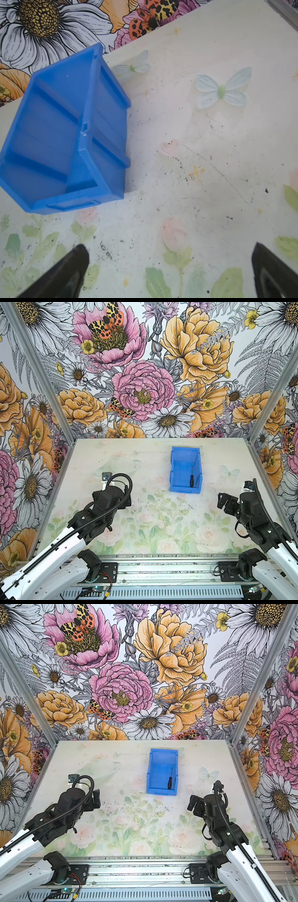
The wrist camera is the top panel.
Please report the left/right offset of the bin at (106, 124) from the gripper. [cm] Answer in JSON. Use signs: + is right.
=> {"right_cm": -9.7}
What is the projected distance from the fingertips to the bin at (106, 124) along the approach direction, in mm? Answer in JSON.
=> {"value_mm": 197}
